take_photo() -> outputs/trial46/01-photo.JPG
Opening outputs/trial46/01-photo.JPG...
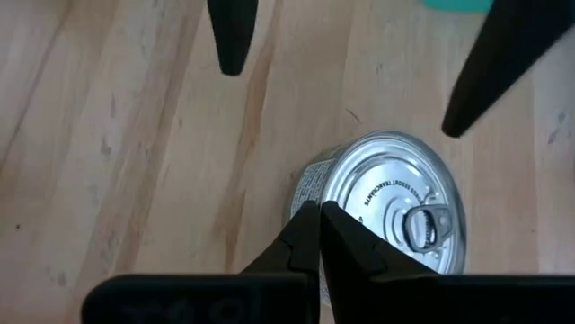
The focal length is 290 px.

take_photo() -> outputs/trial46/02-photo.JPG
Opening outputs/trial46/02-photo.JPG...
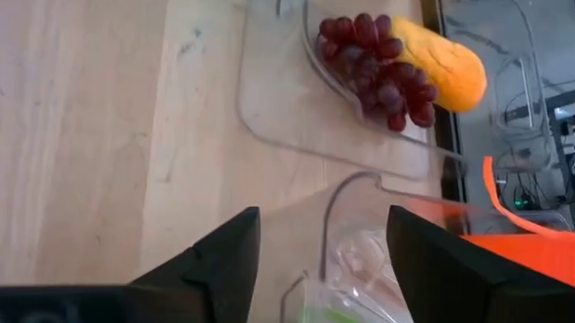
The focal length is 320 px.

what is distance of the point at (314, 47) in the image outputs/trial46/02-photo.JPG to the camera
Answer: Roughly 11.6 in
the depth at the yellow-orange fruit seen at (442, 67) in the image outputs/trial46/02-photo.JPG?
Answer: Roughly 11.5 in
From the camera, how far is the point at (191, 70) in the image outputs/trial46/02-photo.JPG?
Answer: Roughly 8.9 in
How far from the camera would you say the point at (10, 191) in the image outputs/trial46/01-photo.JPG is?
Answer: Roughly 5.4 in
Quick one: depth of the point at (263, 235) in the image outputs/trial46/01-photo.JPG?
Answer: Roughly 6.1 in
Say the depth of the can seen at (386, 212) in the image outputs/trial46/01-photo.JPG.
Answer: Roughly 4.8 in
